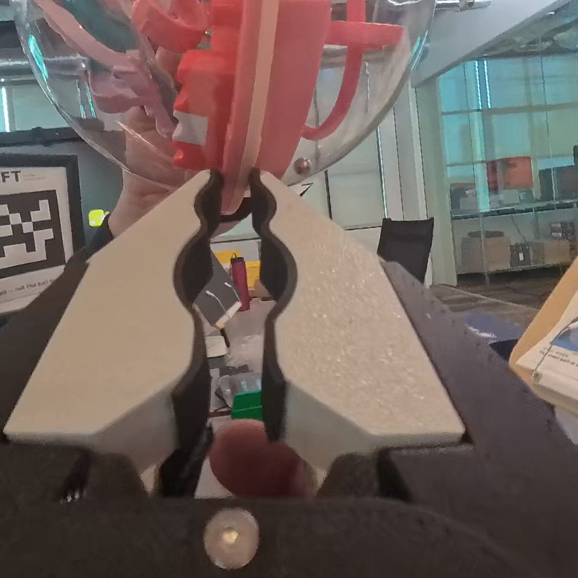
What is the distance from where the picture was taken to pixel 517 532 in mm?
62

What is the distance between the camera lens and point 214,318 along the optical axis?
126.0 cm

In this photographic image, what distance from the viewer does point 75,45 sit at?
0.398ft

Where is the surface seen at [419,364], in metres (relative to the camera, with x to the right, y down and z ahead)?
(0.020, 0.011, 0.079)

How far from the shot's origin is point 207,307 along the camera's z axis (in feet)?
4.19

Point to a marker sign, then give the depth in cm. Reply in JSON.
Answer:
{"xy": [11, 233], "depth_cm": 78.7}

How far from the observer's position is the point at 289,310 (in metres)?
0.09

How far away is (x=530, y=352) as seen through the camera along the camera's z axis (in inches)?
24.11

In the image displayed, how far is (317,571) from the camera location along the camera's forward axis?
0.173ft

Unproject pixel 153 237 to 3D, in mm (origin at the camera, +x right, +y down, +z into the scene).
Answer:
(-30, -12, 97)

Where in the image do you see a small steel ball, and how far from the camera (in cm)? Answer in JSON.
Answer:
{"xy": [302, 165], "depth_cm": 15.7}

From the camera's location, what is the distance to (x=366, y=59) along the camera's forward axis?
0.14m
